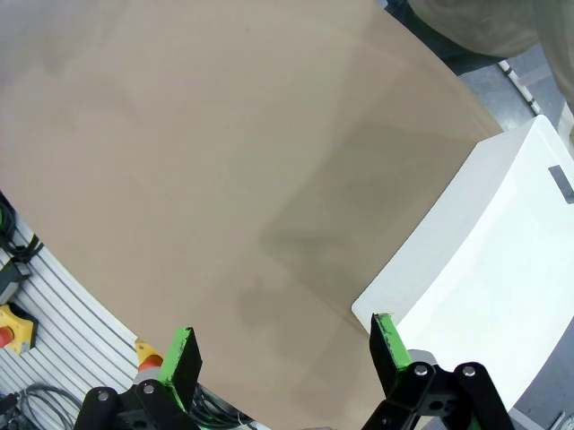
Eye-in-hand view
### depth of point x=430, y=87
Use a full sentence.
Measured from the camera, point x=430, y=87 is 0.419 m away.

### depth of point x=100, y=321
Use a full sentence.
Measured from the camera, point x=100, y=321 is 0.512 m away.

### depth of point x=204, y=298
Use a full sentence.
Measured from the camera, point x=204, y=298 is 0.400 m away.

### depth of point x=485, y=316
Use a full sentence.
Measured from the camera, point x=485, y=316 is 0.375 m away.

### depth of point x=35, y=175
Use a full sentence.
Measured from the camera, point x=35, y=175 is 0.372 m away.

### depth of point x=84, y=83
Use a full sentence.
Measured from the camera, point x=84, y=83 is 0.374 m away.

